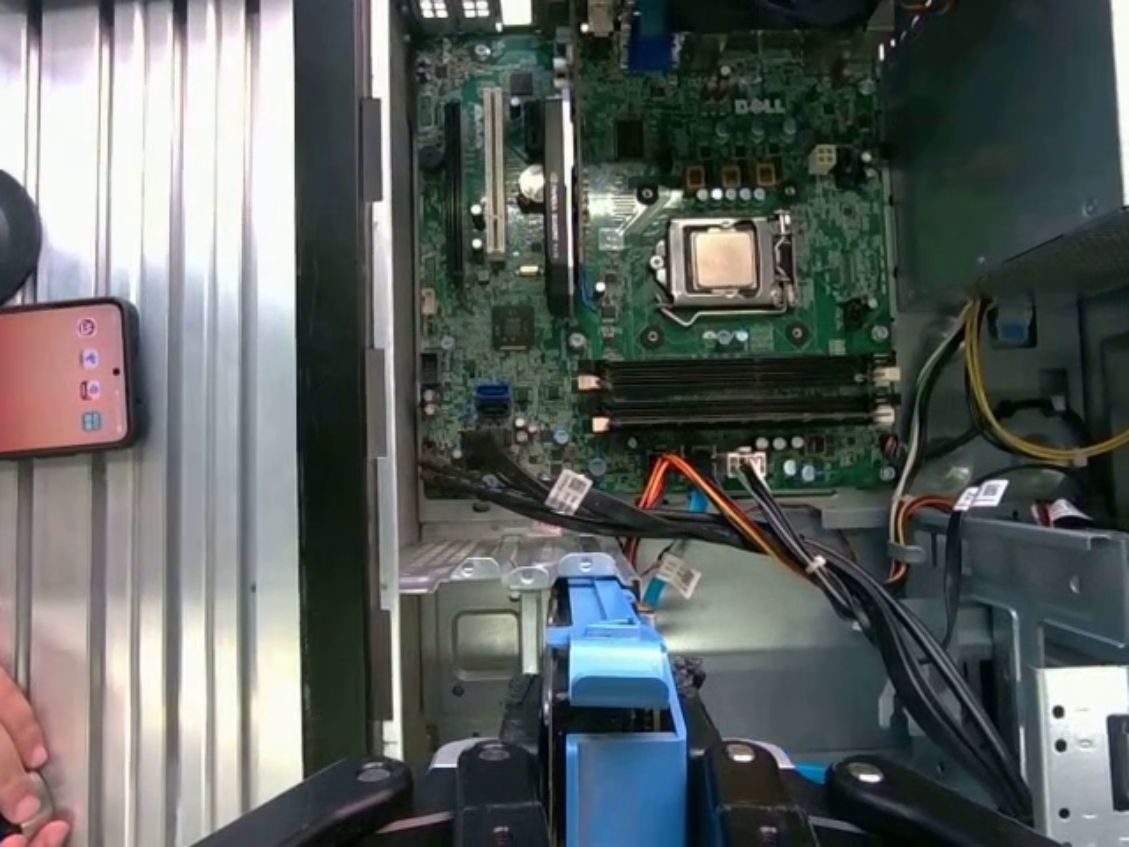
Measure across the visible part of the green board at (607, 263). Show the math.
Real span ≈ 24.5 cm
Edges: (418, 266), (885, 261)
Span in the image = √((885 - 418)² + (266 - 261)²) = 467 px
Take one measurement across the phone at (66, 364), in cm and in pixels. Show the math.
Real span ≈ 8.0 cm
Edges: (64, 301), (71, 453)
Span in the image = √((71 - 64)² + (453 - 301)²) = 152 px
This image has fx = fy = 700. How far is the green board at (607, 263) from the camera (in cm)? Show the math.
Distance from the camera = focal length · real span / span in the image = 700 · 24.5 / 467 = 36.7 cm
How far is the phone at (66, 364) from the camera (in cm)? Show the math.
Distance from the camera = focal length · real span / span in the image = 700 · 8.0 / 152 = 36.8 cm
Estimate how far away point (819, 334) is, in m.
0.36
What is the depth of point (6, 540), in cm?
36.7
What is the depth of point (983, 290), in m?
0.33
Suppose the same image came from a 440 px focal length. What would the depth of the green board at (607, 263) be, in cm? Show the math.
Distance from the camera = focal length · real span / span in the image = 440 · 24.5 / 467 = 23.1 cm
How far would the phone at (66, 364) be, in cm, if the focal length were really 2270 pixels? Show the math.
Distance from the camera = focal length · real span / span in the image = 2270 · 8.0 / 152 = 119.5 cm
